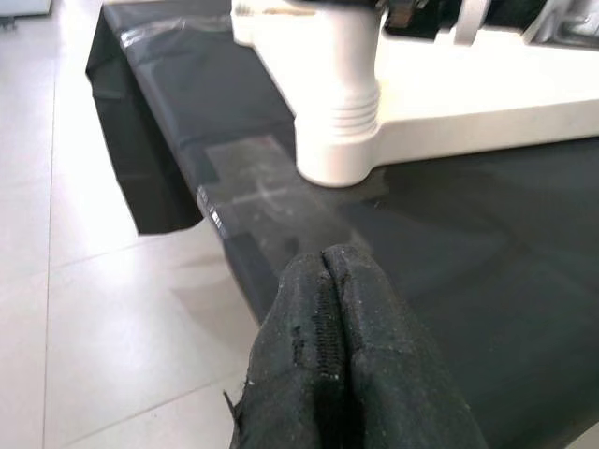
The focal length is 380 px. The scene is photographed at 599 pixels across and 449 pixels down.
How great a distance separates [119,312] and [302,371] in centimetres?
97.3

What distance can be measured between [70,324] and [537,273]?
3.185 ft

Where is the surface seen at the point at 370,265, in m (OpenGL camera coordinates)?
(0.015, -0.008, -0.083)

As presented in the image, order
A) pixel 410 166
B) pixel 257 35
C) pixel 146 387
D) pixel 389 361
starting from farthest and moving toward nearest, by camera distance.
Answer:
pixel 146 387 > pixel 257 35 > pixel 410 166 > pixel 389 361

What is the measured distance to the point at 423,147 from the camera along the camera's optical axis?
273 millimetres

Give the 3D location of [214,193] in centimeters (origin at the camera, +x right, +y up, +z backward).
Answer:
(-5.5, 2.2, -24.0)

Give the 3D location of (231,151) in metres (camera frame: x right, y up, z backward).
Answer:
(-0.051, 0.055, -0.277)

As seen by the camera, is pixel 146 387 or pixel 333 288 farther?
pixel 146 387

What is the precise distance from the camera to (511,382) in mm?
165

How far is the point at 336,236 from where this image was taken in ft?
0.73

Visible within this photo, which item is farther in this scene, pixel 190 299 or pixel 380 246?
pixel 190 299

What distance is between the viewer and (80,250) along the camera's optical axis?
1.04m

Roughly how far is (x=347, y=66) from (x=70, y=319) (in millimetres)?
940

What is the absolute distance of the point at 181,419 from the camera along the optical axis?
0.77 meters

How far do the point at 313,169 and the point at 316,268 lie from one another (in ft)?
0.57

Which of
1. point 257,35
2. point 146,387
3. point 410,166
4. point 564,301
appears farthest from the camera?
point 146,387

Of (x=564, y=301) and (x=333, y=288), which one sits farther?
(x=564, y=301)

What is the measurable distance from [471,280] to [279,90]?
24.2cm

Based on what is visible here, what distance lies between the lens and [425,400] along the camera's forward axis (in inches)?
2.28

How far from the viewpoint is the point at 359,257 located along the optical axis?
0.09m

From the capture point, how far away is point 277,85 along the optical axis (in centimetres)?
35.9

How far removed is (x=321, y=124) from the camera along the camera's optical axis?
230 millimetres

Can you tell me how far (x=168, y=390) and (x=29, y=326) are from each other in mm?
371
